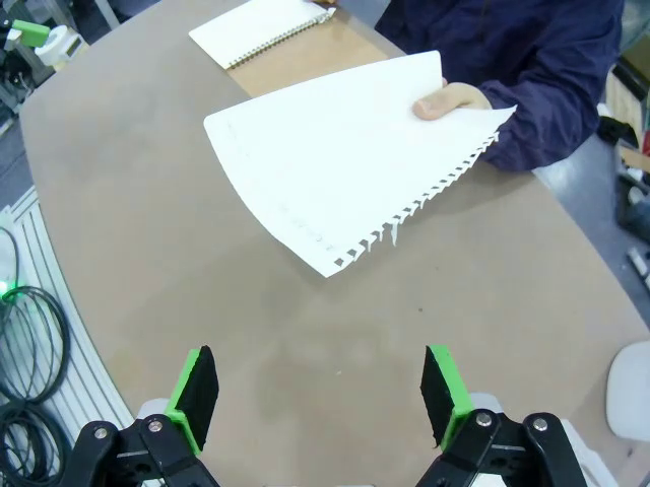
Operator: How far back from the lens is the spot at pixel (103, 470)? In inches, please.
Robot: approximately 2.8in
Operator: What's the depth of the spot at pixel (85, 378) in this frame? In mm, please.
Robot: approximately 518mm
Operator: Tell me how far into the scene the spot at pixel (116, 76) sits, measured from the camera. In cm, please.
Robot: approximately 51.8cm
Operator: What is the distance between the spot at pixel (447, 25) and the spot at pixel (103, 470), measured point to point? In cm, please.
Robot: approximately 67.4cm
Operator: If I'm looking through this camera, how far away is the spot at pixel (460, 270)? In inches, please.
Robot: approximately 16.2in
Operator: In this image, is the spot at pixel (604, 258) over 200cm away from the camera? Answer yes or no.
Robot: no
